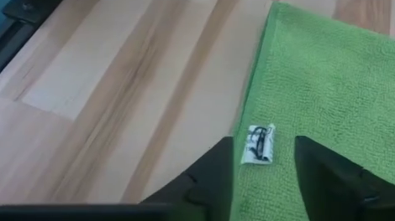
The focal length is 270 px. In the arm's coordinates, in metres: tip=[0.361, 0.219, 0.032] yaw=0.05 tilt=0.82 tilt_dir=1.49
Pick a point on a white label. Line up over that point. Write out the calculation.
White label: pixel (259, 145)
Spot straight below the gripper: (243, 170)
Gap right in the picture ≈ 0.009 m
Gap up in the picture ≈ 0.015 m
Picture right, in the arm's axes = (cos(yaw), sin(yaw)) = (cos(0.05), sin(0.05)) = (0.999, 0.050)
Picture up, in the arm's axes = (-sin(yaw), cos(yaw)) = (-0.050, 0.999)
Move = gap right · picture right + gap up · picture up = 0.009 · (0.999, 0.050) + 0.015 · (-0.050, 0.999) = (0.008, 0.015) m
New position = tip + move = (0.361, 0.219) + (0.008, 0.015) = (0.369, 0.234) m
Distance to move = √(0.008² + 0.015²) = 0.017 m
Lined up before the move (within 0.02 m)? 0.017 < 0.02, so yes
